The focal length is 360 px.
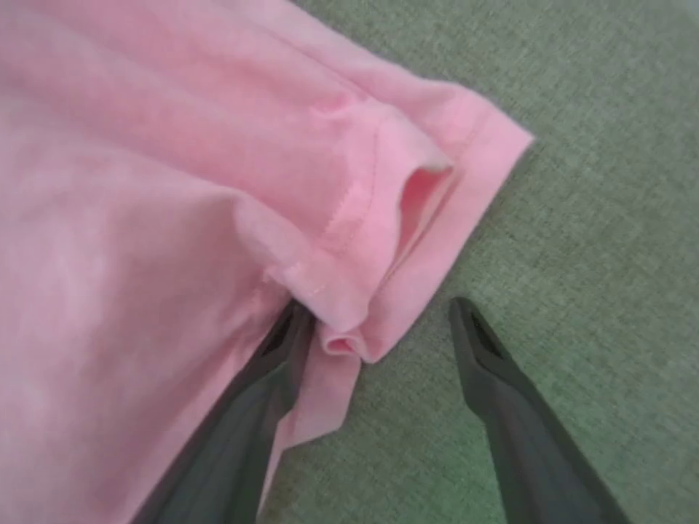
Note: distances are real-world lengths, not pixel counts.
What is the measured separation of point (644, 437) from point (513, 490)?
7.0 cm

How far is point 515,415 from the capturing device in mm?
65

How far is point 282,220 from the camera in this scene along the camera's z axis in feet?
0.327

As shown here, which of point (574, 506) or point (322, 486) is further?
point (322, 486)

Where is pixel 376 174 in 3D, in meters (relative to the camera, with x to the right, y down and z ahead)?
(0.007, -0.024, 0.097)

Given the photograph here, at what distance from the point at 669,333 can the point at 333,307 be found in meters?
0.103

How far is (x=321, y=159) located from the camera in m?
0.102

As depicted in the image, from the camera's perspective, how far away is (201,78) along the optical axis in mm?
104

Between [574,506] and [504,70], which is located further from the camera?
[504,70]

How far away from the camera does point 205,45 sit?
10.2cm

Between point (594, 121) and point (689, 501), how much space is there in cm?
12.3

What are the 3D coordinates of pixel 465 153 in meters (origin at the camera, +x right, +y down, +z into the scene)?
(0.032, -0.030, 0.098)

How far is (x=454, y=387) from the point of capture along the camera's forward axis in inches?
3.86

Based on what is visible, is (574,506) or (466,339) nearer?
(574,506)

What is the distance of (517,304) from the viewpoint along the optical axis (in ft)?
0.325

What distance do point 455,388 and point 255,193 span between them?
0.078 metres

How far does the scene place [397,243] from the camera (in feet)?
0.320

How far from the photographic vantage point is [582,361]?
9.9 cm

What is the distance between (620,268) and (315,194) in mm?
93

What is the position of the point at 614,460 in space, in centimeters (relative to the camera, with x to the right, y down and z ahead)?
(7.9, 5.9, 9.9)
